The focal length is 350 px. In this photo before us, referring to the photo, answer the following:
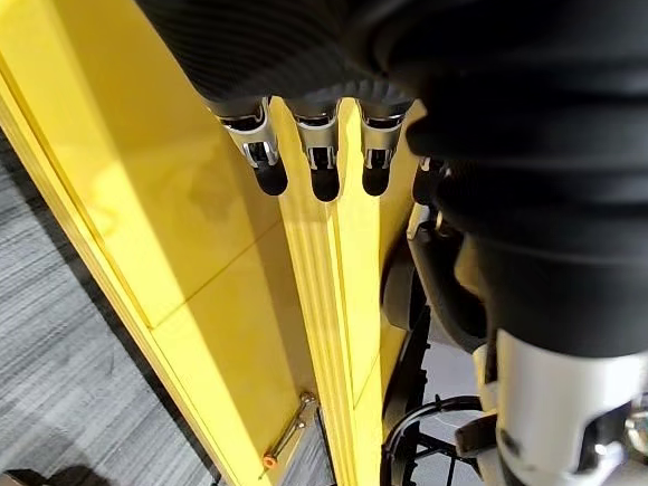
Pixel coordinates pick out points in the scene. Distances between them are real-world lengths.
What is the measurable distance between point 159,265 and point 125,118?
8.01 inches

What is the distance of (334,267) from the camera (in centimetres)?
29.6

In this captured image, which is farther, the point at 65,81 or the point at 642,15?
the point at 65,81

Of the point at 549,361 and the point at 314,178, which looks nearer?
the point at 549,361

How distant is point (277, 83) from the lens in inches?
3.41

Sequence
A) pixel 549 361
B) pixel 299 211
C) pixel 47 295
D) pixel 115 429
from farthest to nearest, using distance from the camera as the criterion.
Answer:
pixel 115 429 → pixel 47 295 → pixel 299 211 → pixel 549 361

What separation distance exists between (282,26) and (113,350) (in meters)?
0.782

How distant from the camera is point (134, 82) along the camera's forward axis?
482 millimetres

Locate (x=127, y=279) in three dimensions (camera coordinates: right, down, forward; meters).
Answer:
(-0.268, 0.052, 0.496)

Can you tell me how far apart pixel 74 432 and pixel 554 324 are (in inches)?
32.63

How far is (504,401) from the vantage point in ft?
0.241

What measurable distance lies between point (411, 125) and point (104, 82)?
0.495m

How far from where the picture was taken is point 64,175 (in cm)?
41.5

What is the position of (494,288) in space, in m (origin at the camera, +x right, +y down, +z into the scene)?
(0.033, 0.009, 0.065)

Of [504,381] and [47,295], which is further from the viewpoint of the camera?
[47,295]

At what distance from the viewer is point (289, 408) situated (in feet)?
3.268

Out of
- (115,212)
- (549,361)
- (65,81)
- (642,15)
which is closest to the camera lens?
(642,15)

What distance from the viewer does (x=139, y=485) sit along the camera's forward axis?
76.9 cm

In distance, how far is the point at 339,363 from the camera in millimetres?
359

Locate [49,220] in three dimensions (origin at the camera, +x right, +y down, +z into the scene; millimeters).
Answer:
(-434, -34, 588)

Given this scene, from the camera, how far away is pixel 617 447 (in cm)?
6.3

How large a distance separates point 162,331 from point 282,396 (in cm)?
50.4

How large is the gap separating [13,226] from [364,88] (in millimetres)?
651
